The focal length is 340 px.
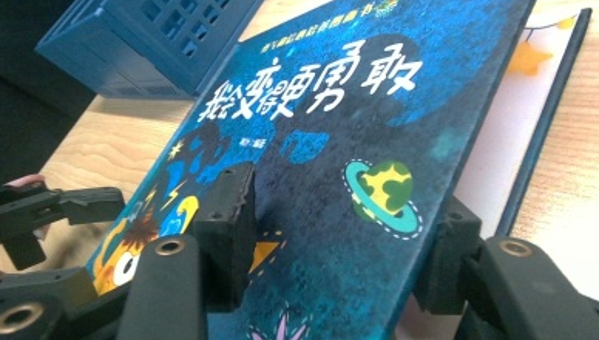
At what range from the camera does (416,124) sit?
8.4 centimetres

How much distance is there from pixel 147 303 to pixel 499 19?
3.99 inches

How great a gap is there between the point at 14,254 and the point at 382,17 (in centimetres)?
27.1

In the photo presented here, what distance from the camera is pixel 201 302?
55mm

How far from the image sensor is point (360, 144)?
93mm

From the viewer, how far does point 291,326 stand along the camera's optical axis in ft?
0.240

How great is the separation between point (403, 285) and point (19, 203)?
256 millimetres

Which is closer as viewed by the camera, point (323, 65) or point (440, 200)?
point (440, 200)

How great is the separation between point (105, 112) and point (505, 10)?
0.441 meters

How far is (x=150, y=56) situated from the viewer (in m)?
0.248

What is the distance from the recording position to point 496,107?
119 mm

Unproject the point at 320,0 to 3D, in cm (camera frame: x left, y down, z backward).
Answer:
(-1.5, -12.3, -24.3)

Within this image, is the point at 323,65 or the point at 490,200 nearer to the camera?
the point at 490,200

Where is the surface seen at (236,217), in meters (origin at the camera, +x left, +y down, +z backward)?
(0.014, 0.011, -0.076)

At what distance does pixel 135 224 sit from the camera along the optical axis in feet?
0.617

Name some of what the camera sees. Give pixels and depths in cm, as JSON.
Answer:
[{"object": "white inner page", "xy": [507, 139], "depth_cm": 11.1}, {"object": "raised cover", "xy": [337, 101], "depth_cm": 11.9}]

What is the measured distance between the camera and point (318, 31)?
0.592 ft

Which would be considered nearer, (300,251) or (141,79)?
(300,251)
